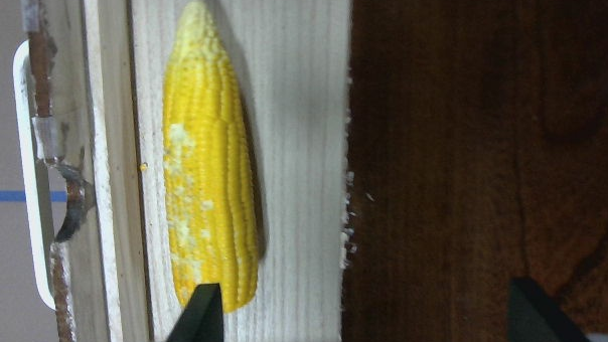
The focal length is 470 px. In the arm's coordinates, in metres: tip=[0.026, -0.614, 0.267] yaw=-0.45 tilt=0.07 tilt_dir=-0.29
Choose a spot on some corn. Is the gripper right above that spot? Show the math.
Corn: pixel (206, 162)
Spot straight below the gripper: (343, 233)
Gap right in the picture ≈ -0.071 m
Gap up in the picture ≈ 0.027 m
Picture right, in the arm's axes = (cos(yaw), sin(yaw)) = (cos(-0.45), sin(-0.45)) = (0.900, -0.435)
Picture up, in the arm's axes = (-sin(yaw), cos(yaw)) = (0.435, 0.900)
Move = gap right × picture right + gap up × picture up = -0.071 × (0.900, -0.435) + 0.027 × (0.435, 0.900) = (-0.052, 0.055) m
Goal = tip + move = (0.026, -0.614) + (-0.052, 0.055) = (-0.026, -0.559) m
Length of the move = √((-0.052)² + 0.055²) = 0.076 m
Lined up (within 0.02 m)? 0.076 ≥ 0.02, so no
